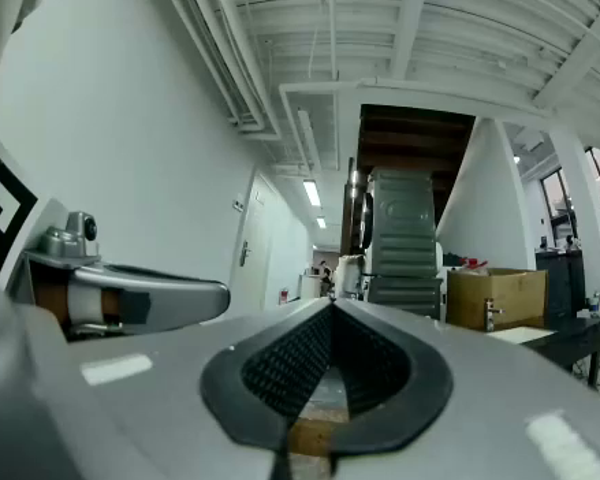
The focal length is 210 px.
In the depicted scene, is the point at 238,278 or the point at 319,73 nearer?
the point at 319,73

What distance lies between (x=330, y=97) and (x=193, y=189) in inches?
61.13

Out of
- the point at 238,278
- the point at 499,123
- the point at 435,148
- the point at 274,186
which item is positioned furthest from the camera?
the point at 274,186

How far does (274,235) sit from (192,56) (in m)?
2.711

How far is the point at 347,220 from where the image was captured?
3077 mm

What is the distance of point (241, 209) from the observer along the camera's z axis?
2.422 meters

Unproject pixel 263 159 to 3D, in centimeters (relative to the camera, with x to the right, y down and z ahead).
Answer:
(-53.5, -109.6, 271.5)

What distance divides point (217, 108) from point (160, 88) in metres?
0.676

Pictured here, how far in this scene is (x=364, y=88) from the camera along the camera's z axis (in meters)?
1.334

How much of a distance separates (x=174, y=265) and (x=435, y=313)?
6.319 feet

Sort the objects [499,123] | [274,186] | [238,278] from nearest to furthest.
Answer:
[499,123], [238,278], [274,186]

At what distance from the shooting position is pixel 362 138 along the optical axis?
189.3 centimetres

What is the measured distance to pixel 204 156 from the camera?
5.479 feet

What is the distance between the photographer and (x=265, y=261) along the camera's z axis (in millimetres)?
3319

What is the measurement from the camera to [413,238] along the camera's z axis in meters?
1.293

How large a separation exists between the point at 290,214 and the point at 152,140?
3.100 metres

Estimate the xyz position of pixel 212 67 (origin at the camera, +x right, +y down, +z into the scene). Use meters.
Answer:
(-0.740, -1.281, 1.226)

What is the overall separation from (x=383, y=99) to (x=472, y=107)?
85.5 cm

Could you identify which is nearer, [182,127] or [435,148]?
[182,127]

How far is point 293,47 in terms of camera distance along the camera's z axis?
4.121 ft

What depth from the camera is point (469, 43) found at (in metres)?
0.793

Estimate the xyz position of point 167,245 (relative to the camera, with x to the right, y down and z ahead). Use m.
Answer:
(-0.994, 0.069, 1.470)

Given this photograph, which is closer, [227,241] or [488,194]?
[488,194]
